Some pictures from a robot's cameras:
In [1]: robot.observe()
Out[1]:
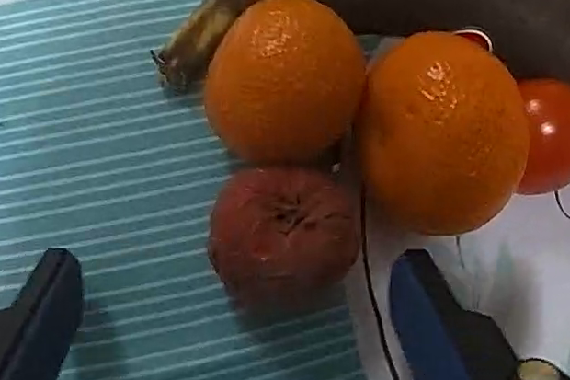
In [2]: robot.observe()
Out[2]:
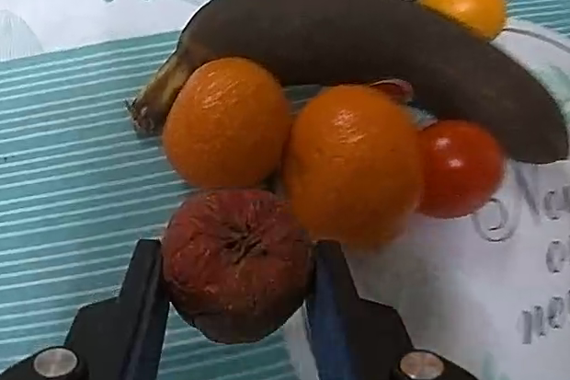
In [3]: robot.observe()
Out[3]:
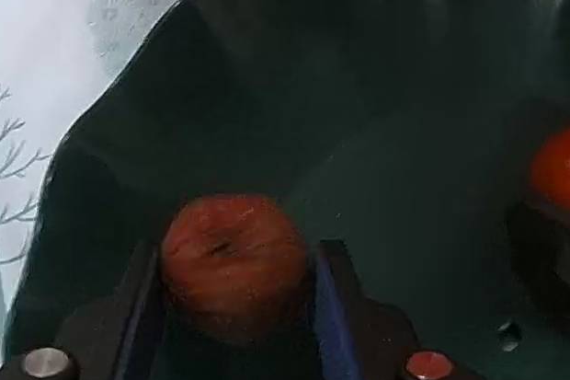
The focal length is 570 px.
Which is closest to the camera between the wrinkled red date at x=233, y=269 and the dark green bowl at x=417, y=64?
The wrinkled red date

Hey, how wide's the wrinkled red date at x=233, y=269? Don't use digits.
Three centimetres

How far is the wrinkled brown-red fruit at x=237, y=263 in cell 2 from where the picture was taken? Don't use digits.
Ten centimetres

